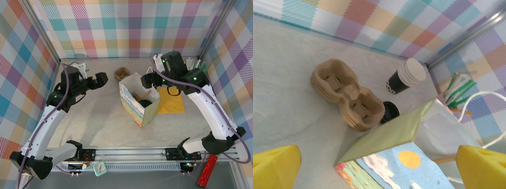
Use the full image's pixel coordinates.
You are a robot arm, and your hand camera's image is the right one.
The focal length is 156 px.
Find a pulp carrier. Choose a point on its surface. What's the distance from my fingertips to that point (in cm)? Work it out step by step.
Where the fingertips would meet: pixel (378, 153), depth ≈ 9.3 cm
Pulp carrier: pixel (348, 95), depth ≈ 39.9 cm
Forward = object depth − fingertip depth = 39.9 − 9.3 = 30.6 cm
Right of the fingertips ≈ -7.5 cm
Down from the fingertips ≈ -3.5 cm
Straight-line distance = √(forward² + right² + down²) = √(30.6² + (-7.5)² + (-3.5)²) = 31.7 cm
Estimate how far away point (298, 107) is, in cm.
39.2
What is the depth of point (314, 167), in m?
0.350
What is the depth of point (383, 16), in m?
0.570
